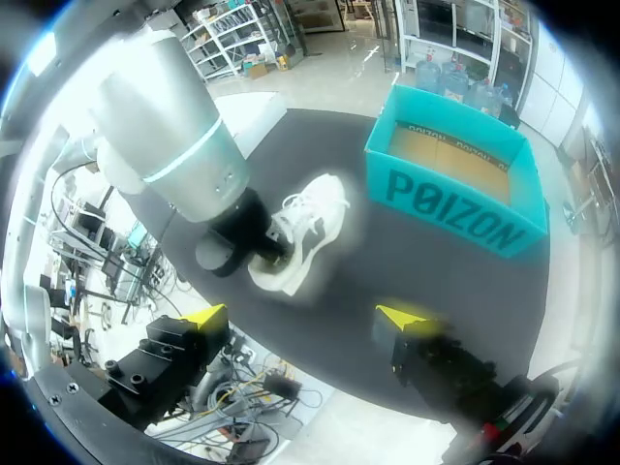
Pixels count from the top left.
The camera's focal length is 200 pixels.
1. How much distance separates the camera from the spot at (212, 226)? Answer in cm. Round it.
Approximately 24 cm.
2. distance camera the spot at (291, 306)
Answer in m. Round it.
I'd estimate 0.41 m.
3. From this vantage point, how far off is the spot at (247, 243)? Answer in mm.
The spot at (247, 243) sits about 253 mm away.
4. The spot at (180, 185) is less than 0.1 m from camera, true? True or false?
false
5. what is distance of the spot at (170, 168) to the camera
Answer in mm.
The spot at (170, 168) sits about 133 mm away.
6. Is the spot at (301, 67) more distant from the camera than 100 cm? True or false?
true
